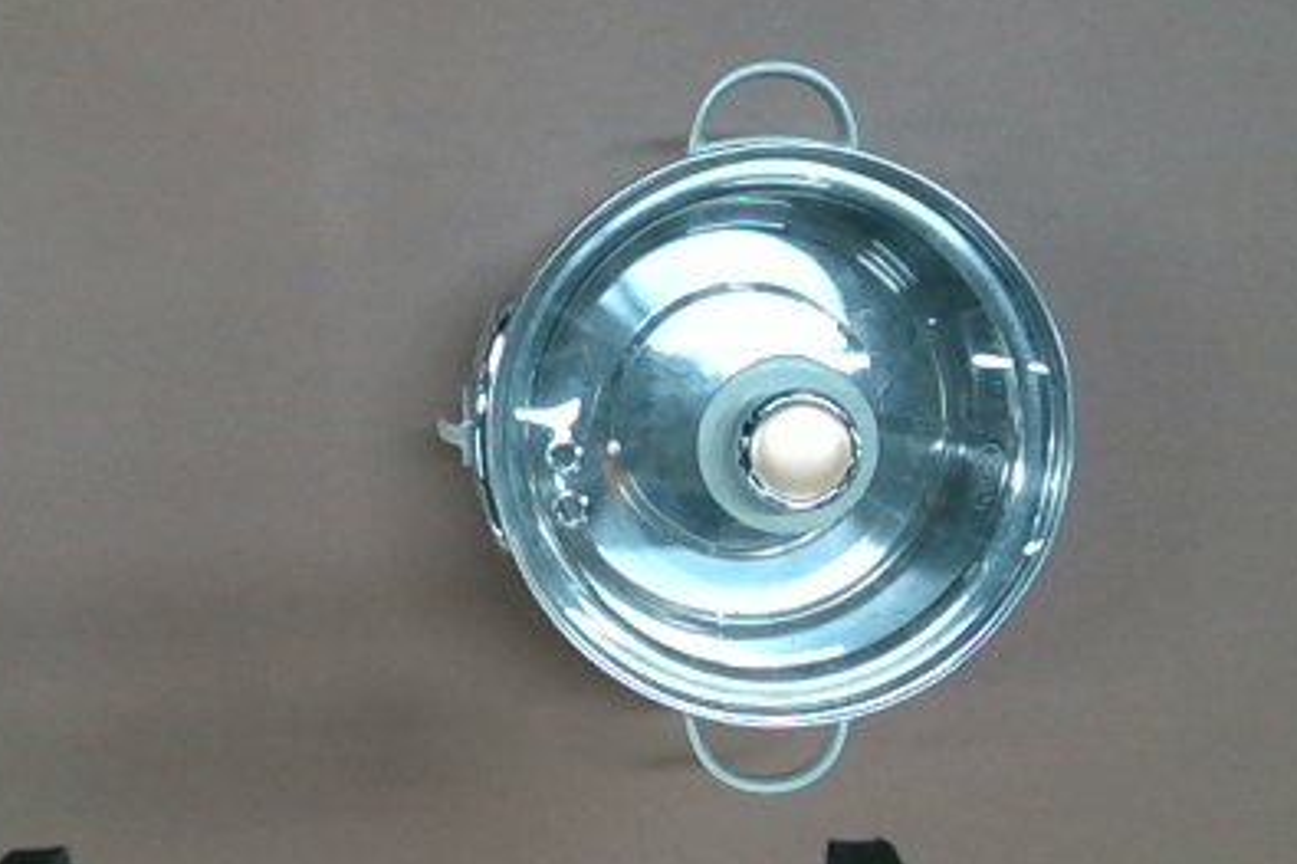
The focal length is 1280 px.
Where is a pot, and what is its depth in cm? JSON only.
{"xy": [766, 428], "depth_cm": 47.5}
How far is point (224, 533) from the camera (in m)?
0.660
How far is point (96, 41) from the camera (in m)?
0.649
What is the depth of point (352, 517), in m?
0.659
